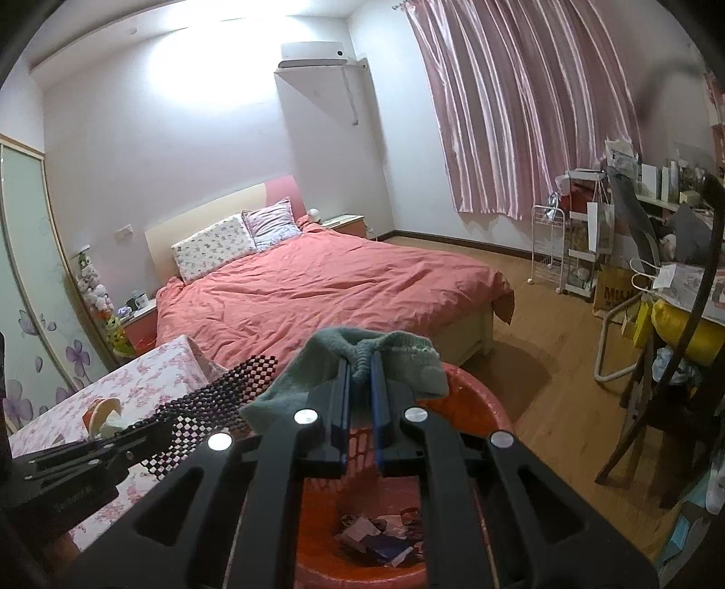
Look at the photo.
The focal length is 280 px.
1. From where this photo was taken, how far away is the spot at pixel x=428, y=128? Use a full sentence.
The scene depth at the spot at pixel x=428, y=128 is 7.6 feet.
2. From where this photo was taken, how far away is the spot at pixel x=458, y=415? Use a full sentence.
The scene depth at the spot at pixel x=458, y=415 is 1.0 feet.
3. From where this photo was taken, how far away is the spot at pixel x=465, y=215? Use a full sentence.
The scene depth at the spot at pixel x=465, y=215 is 8.1 feet.
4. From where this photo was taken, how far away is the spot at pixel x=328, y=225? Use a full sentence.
The scene depth at the spot at pixel x=328, y=225 is 8.3 feet.
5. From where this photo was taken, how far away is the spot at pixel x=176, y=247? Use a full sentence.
The scene depth at the spot at pixel x=176, y=247 is 6.2 feet.
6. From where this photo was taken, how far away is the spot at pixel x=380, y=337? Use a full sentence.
The scene depth at the spot at pixel x=380, y=337 is 0.4 feet.
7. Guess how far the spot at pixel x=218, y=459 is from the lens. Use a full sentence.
Measured from the camera, the spot at pixel x=218, y=459 is 0.2 feet away.
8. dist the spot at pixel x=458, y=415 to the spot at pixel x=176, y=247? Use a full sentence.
Measured in 3D, the distance from the spot at pixel x=458, y=415 to the spot at pixel x=176, y=247 is 7.7 feet.
